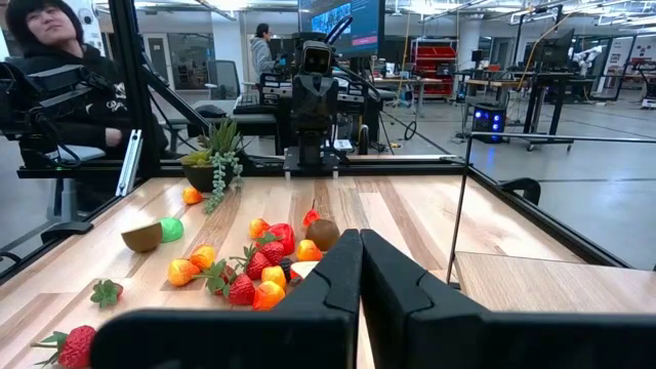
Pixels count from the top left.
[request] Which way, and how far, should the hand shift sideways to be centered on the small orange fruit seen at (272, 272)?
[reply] left by 7.4 cm
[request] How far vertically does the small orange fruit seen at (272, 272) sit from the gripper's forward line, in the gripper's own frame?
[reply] down by 16.3 cm
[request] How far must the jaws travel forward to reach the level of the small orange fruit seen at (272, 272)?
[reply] 21.6 cm
